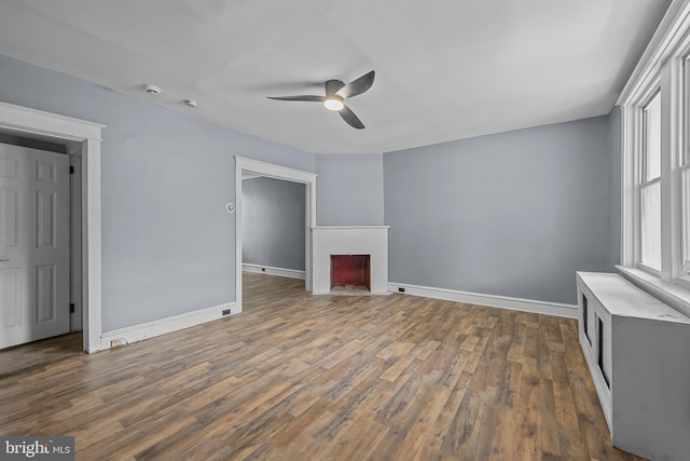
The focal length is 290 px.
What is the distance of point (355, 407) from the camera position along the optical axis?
6.23 feet

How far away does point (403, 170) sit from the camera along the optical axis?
5.07 m

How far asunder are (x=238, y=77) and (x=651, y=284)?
142 inches

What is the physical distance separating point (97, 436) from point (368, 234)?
409cm

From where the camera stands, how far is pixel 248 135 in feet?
13.7

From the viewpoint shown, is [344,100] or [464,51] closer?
[464,51]

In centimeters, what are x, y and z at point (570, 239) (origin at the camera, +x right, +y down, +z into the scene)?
(294, 11, 373)

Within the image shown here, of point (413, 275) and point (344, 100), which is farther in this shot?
point (413, 275)

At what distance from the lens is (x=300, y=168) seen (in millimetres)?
5039

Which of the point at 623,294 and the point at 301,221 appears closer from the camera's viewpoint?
the point at 623,294

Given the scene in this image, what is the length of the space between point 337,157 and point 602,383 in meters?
4.56

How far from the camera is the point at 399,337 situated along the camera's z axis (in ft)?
10.2

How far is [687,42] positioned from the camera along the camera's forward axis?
5.80 feet

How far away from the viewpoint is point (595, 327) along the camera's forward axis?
2.18 meters

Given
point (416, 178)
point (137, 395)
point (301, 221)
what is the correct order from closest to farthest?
1. point (137, 395)
2. point (416, 178)
3. point (301, 221)

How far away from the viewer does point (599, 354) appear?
2096 millimetres

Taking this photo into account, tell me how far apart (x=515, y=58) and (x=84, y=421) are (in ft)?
13.0

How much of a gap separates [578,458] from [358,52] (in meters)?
2.87

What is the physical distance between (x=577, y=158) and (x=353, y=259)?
3.71 metres

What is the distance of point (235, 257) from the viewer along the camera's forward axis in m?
4.03

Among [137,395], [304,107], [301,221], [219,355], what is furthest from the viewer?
[301,221]

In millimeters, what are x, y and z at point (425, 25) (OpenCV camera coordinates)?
(539, -1375, 1924)

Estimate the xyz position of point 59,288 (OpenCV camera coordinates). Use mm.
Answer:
(-3140, 641, 3156)
